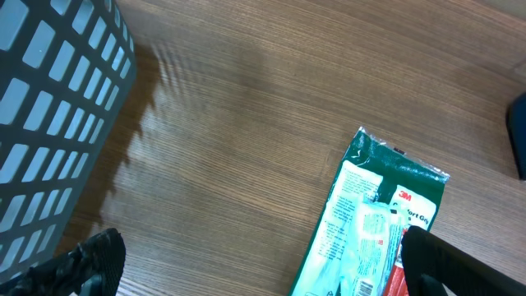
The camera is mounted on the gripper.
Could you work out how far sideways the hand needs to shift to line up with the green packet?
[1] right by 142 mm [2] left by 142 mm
1
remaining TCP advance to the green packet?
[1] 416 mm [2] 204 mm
2
